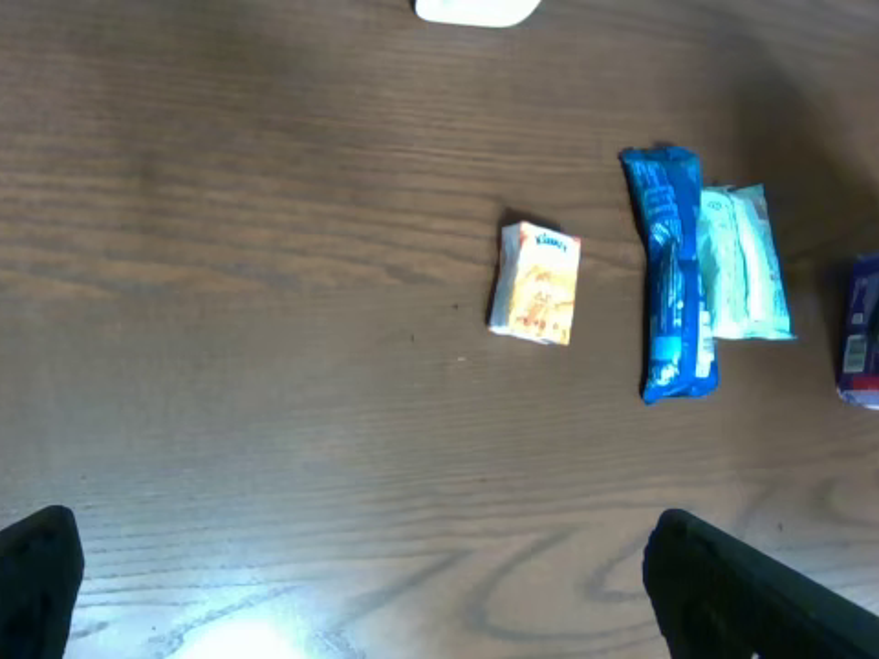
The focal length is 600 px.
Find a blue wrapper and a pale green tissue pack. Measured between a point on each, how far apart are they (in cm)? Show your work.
Blue wrapper: at (661, 171), depth ~ 44.4 cm
Pale green tissue pack: at (735, 240), depth ~ 45.6 cm
Difference in the image plane ~ 8.1 cm
Depth difference = 45.6 - 44.4 = 1.2 cm
Distance = sqrt(difference in the image plane**2 + depth difference**2) = sqrt(8.1**2 + 1.2**2) = 8.2 cm
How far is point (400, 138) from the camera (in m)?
0.40
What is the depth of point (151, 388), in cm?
33.8
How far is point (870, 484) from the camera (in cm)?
52.9
